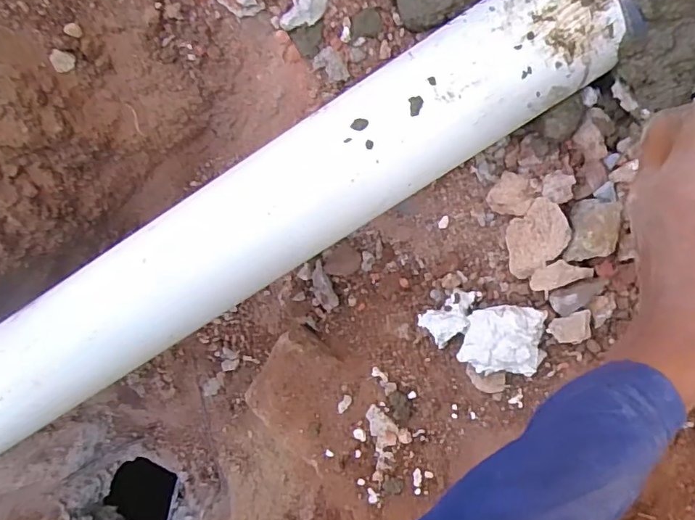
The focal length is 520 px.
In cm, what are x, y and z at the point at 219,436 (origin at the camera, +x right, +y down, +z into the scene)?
(-17.2, 23.8, 68.9)

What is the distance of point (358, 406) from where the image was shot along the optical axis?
473mm

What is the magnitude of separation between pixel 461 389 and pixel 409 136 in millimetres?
218

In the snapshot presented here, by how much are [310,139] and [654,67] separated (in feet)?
0.76

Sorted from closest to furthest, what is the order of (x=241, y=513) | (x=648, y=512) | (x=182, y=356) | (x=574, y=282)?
1. (x=648, y=512)
2. (x=574, y=282)
3. (x=241, y=513)
4. (x=182, y=356)

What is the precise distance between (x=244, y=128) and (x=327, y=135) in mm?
173

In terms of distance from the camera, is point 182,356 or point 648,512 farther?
point 182,356

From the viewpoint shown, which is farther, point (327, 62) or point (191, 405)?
point (191, 405)

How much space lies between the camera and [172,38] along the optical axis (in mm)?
422

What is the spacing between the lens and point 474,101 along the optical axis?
0.34 m

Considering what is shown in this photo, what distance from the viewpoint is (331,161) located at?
0.35 m

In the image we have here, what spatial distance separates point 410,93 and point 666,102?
17.1cm

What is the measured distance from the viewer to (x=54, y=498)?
0.81 metres

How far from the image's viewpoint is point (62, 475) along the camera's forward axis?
2.707 feet

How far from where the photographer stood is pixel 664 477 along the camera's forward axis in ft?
1.08

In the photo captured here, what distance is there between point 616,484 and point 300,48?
364 millimetres

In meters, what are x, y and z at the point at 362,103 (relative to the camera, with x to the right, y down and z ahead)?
(0.010, -0.105, 0.347)

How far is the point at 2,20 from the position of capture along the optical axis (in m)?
0.40

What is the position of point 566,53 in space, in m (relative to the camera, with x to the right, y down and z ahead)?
(0.141, -0.132, 0.334)

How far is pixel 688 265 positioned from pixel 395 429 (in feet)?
0.96

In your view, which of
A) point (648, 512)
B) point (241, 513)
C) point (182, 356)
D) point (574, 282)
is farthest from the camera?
point (182, 356)

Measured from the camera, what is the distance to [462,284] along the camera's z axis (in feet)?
1.43
